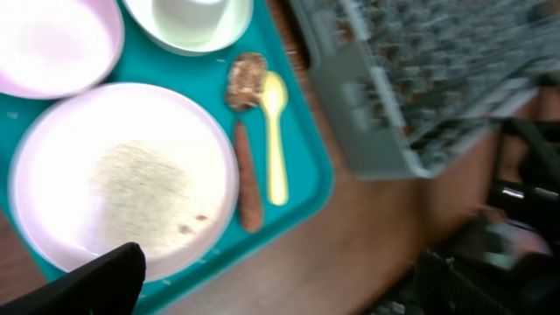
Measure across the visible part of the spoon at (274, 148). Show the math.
Real size ≈ 15.8 cm
Opposite edges: (273, 72), (275, 205)
Size in the image = √((275 − 273)² + (205 − 72)²) = 133 px
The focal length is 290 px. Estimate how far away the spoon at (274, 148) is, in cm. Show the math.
Distance = focal length × real size / size in the image = 290 × 15.8 / 133 = 34.5 cm
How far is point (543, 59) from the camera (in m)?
0.466
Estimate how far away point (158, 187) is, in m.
0.287
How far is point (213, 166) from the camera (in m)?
0.308
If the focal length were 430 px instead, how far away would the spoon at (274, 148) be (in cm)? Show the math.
Distance = focal length × real size / size in the image = 430 × 15.8 / 133 = 51.1 cm
